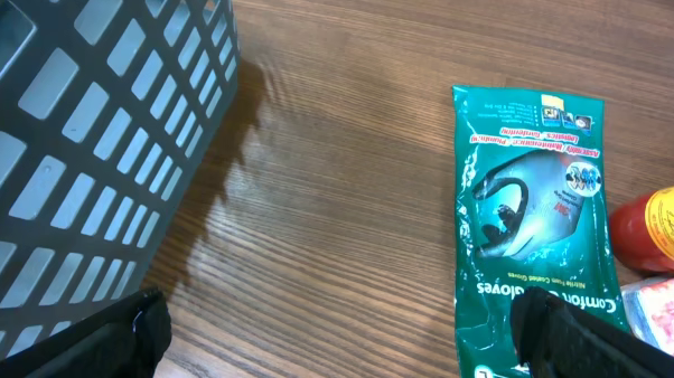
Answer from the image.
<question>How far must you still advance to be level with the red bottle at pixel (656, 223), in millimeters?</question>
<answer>About 150 millimeters along the axis.</answer>
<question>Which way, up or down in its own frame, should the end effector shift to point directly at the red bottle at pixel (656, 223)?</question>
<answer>In the gripper's frame, the vertical direction toward the red bottle at pixel (656, 223) is down.</answer>
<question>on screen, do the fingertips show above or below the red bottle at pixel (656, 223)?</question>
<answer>The fingertips appear below the red bottle at pixel (656, 223) in the image.</answer>
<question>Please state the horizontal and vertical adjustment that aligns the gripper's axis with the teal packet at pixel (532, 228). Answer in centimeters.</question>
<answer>You'd move 15.2 centimeters to the right and 9.5 centimeters down.</answer>
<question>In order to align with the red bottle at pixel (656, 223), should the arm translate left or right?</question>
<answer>Confirmed: right.</answer>
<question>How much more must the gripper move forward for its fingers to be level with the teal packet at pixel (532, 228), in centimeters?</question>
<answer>Roughly 17.7 centimeters ahead of the tips.</answer>
